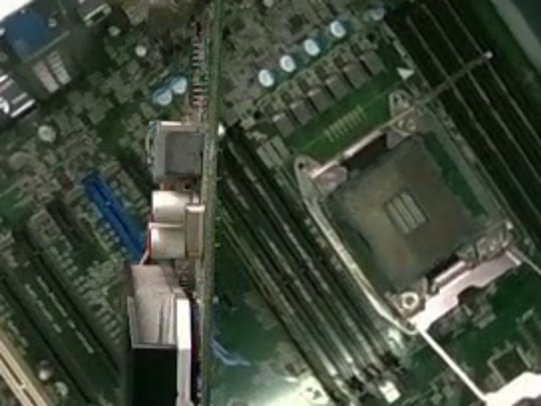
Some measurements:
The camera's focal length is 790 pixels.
From the lens, the silver CPU socket located at 416,217 is about 0.397 m away.
The front-to-back separation from the thin dark gpu card located at 164,315 back to pixel 30,16 is 0.111 m.
Pixel 386,126 has a depth from the camera of 0.389 m.
The z-distance from the camera to pixel 368,156 is 0.390 m.
Seen from the camera, pixel 114,209 lies at a depth of 0.362 m.
Pixel 247,134 has a depth from the camera of 0.381 m.
Measured point to point, pixel 114,209 and the thin dark gpu card located at 164,315 are 0.231 m apart.
Pixel 522,146 sits 0.403 m from the camera.
